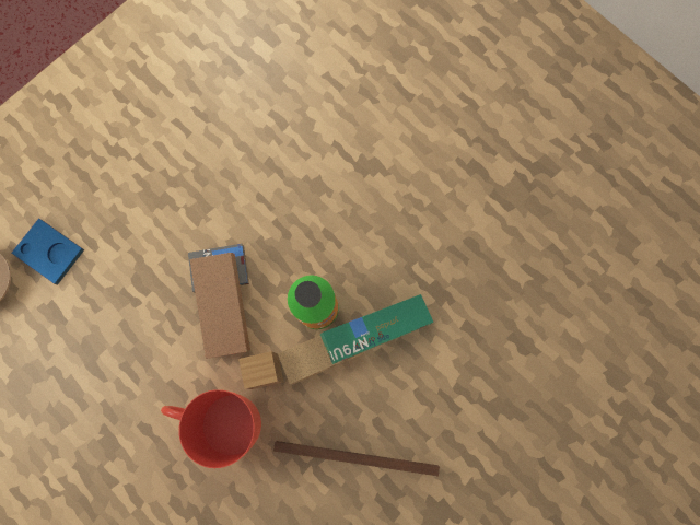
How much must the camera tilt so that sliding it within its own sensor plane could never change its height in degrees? about 12°
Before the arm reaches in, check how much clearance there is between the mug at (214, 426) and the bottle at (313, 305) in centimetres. about 11.6 cm
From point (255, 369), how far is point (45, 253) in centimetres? about 35.1 cm
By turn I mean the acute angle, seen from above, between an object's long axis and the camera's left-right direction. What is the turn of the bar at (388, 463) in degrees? about 8°
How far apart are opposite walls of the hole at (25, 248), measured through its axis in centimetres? about 1.6 cm
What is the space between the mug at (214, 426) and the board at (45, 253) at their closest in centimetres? about 24.2 cm
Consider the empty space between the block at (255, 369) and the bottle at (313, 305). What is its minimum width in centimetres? about 5.2 cm
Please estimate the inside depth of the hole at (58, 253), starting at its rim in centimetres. about 0.6 cm
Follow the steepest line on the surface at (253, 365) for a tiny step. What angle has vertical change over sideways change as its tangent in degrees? about 0°
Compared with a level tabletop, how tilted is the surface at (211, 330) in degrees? about 10°
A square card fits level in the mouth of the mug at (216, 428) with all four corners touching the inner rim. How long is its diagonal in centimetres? about 8.8 cm
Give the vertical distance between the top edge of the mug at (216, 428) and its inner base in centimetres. about 8.1 cm
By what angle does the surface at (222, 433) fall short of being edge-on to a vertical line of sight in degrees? about 90°
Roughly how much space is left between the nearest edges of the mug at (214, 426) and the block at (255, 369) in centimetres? about 0.9 cm
